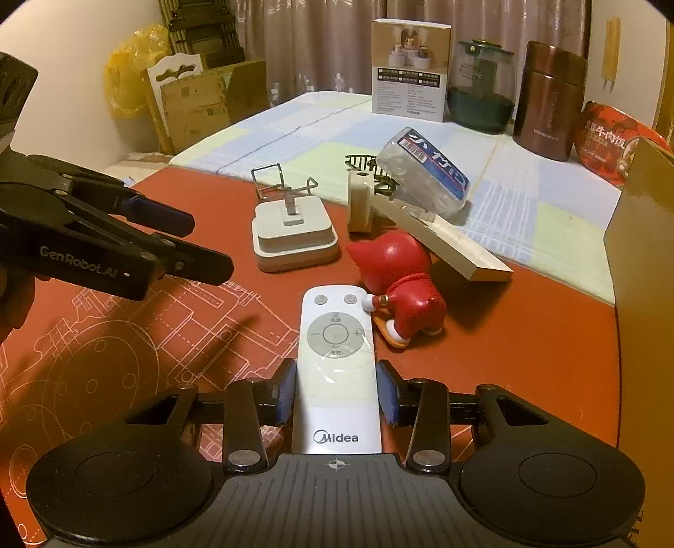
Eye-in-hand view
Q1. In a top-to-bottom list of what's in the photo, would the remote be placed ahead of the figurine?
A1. no

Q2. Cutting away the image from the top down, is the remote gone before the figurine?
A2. no

